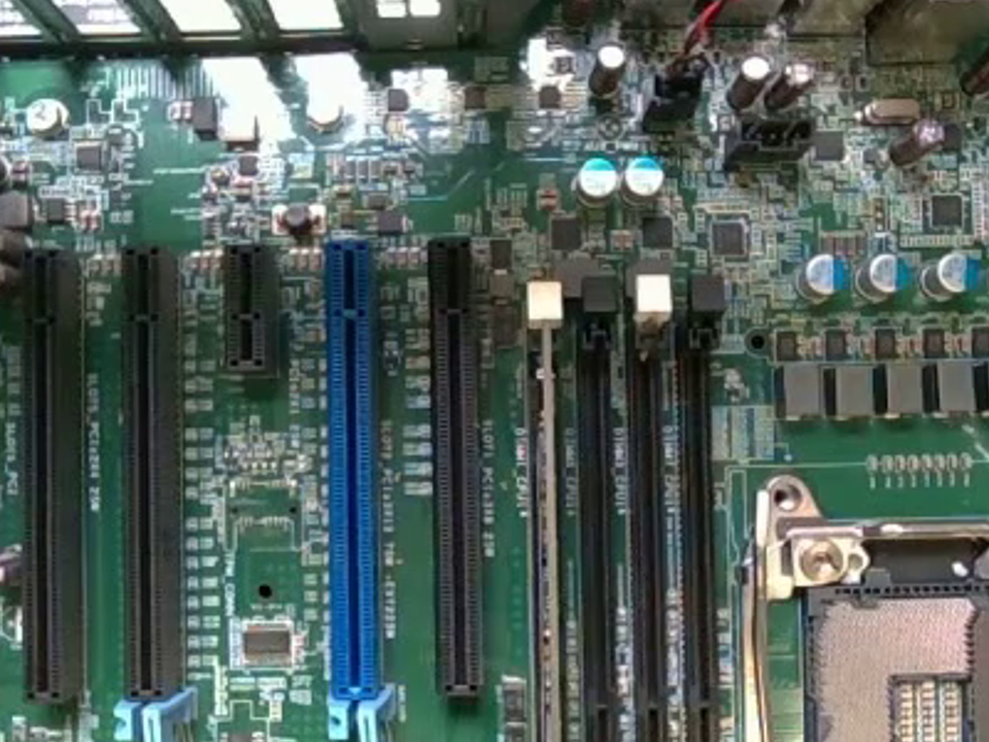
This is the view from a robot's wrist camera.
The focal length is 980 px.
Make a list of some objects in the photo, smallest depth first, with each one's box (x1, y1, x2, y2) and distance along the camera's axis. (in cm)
1. cylindrical capacitor: [727, 54, 774, 114]; 19.3 cm
2. cylindrical capacitor: [764, 62, 816, 114]; 19.3 cm
3. cylindrical capacitor: [588, 42, 628, 99]; 19.3 cm
4. cylindrical capacitor: [621, 156, 665, 205]; 19.5 cm
5. cylindrical capacitor: [574, 158, 621, 208]; 19.6 cm
6. cylindrical capacitor: [920, 250, 974, 302]; 19.6 cm
7. black expansion slot: [22, 250, 84, 705]; 19.6 cm
8. cylindrical capacitor: [888, 119, 947, 168]; 19.6 cm
9. cylindrical capacitor: [853, 252, 905, 302]; 19.6 cm
10. black expansion slot: [121, 247, 185, 700]; 19.7 cm
11. black expansion slot: [428, 240, 482, 697]; 19.9 cm

